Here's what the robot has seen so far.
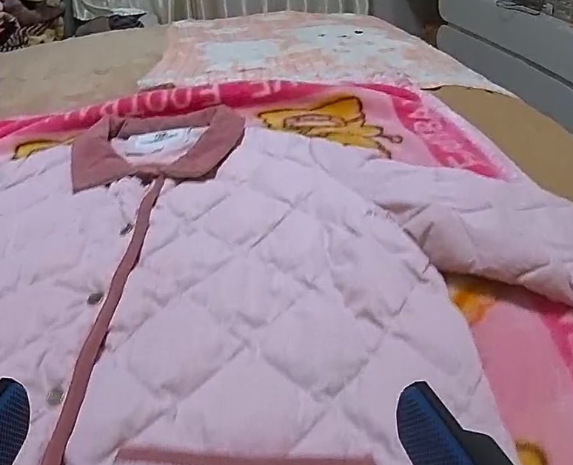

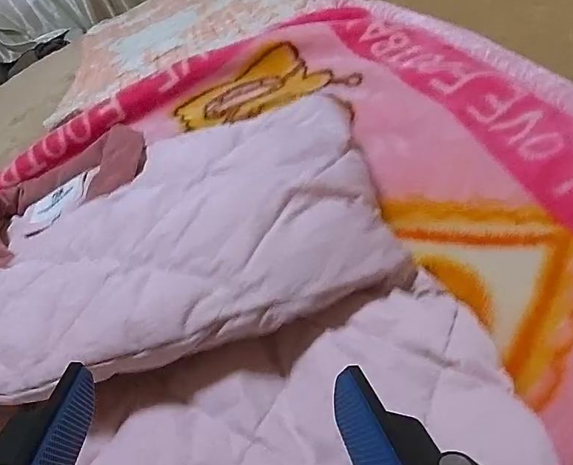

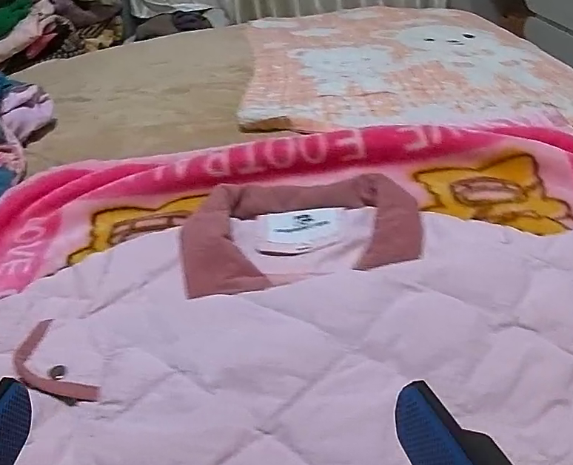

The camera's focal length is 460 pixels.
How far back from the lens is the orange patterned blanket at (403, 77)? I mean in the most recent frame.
~82.0 cm
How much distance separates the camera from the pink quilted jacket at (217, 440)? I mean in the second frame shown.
~18.6 cm
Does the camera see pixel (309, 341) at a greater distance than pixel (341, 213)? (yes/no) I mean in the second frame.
no
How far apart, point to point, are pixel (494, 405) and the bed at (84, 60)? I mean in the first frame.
~130.7 cm
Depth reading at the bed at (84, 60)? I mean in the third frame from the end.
~116.2 cm
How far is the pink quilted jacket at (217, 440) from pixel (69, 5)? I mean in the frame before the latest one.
~256.5 cm
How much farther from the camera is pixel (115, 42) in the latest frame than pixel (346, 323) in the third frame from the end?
171.5 cm
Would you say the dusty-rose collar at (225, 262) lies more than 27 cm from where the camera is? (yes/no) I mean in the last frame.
yes
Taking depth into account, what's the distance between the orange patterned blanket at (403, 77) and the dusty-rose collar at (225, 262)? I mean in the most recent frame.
~61.2 cm
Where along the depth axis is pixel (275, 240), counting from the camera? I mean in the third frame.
~43.4 cm
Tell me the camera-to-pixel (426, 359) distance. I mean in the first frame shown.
~27.5 cm
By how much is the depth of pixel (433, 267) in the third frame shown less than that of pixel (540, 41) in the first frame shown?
108.1 cm
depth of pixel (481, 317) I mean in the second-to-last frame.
~21.3 cm
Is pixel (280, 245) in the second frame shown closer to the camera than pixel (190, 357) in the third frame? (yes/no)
yes
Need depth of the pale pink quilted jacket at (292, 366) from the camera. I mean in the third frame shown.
~25.9 cm
